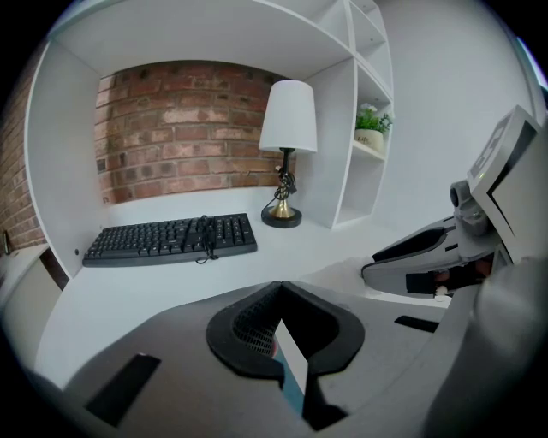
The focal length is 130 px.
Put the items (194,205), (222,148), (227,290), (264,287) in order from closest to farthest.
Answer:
(264,287)
(227,290)
(194,205)
(222,148)

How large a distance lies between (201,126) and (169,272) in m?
0.436

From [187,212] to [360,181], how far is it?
2.220 feet

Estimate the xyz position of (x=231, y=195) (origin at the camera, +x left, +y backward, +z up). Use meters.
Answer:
(0.156, -0.415, 0.076)

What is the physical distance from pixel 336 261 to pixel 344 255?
3.3cm

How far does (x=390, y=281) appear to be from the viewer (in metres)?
0.087

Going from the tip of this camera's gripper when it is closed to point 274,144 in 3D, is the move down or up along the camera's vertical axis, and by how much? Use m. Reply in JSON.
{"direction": "up", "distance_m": 0.218}

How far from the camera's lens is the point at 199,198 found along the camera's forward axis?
0.371 metres

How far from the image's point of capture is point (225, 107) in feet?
1.128

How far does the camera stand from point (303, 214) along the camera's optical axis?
0.463 metres

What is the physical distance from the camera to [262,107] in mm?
396

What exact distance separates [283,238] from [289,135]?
23.8 centimetres

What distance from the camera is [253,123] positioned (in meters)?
0.411

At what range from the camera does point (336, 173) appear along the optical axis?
12.97 inches

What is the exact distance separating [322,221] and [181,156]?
1.688 feet

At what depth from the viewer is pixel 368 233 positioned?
0.368m

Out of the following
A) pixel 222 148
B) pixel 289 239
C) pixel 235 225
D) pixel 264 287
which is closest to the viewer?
pixel 264 287

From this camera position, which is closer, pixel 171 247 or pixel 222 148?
pixel 171 247

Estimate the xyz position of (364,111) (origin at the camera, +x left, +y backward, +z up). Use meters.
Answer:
(-0.288, -0.312, 0.359)

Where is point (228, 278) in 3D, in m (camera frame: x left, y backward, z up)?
(0.082, -0.193, -0.098)

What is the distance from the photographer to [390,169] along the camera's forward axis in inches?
15.72

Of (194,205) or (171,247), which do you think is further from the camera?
(194,205)

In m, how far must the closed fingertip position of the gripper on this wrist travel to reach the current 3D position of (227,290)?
0.119

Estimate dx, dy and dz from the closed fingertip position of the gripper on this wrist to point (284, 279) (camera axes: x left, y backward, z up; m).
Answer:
(-0.003, -0.094, -0.048)

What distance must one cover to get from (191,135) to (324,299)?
52.4cm

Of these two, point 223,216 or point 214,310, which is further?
point 223,216

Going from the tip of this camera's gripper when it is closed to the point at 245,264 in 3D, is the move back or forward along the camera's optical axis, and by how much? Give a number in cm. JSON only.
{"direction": "forward", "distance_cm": 11.6}
